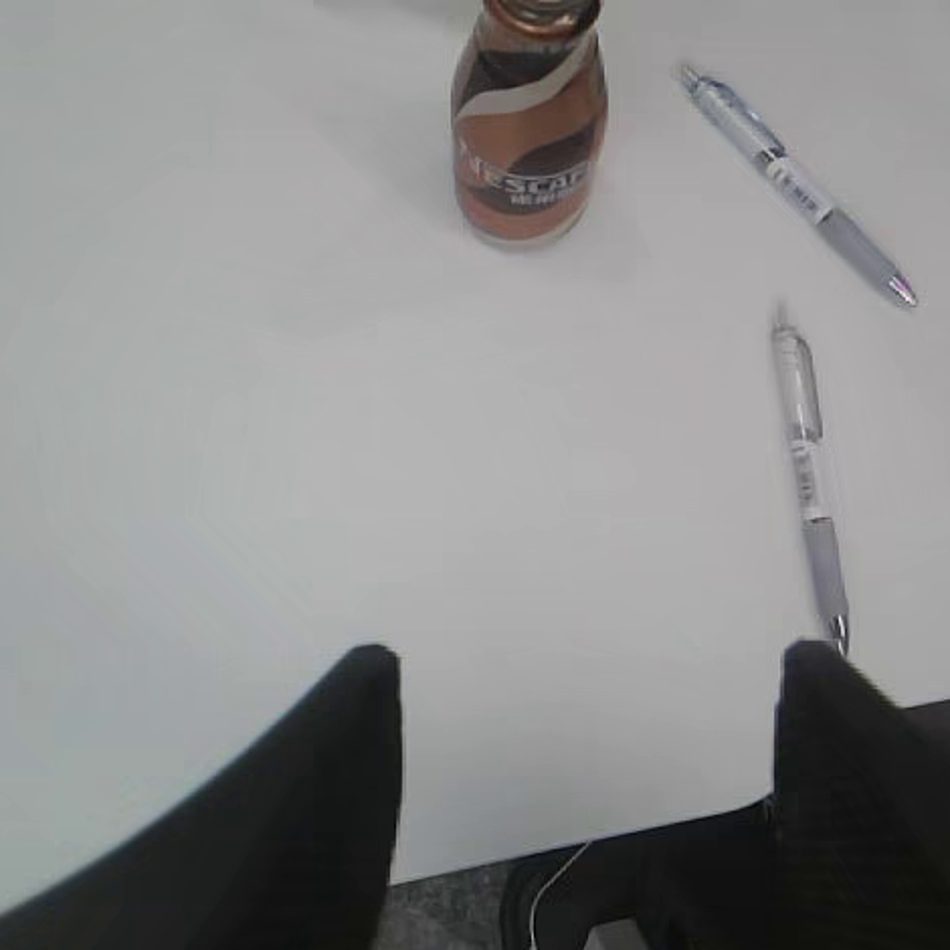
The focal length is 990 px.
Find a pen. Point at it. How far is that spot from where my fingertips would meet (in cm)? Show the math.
Where the fingertips would meet: at (592, 714), depth ≈ 12.0 cm
Pen: at (718, 102), depth ≈ 44.5 cm
Ahead = object depth - fingertip depth = 44.5 - 12.0 = 32.5 cm
Right of the fingertips ≈ 6.2 cm
Down from the fingertips ≈ -18.8 cm
Straight-line distance = √(ahead² + right² + down²) = √(32.5² + 6.2² + (-18.8)²) = 38.1 cm
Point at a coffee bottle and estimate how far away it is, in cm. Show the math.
Location: (528, 96)
Edge pixels: (453, 123), (605, 123)
Apparent span = 605 - 453 = 152 px
Physical span ≈ 5.4 cm
Depth = focal length · physical span / apparent span = 990 · 5.4 / 152 = 35.2 cm
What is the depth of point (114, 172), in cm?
41.4
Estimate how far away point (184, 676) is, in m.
0.372
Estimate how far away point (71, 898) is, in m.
0.069
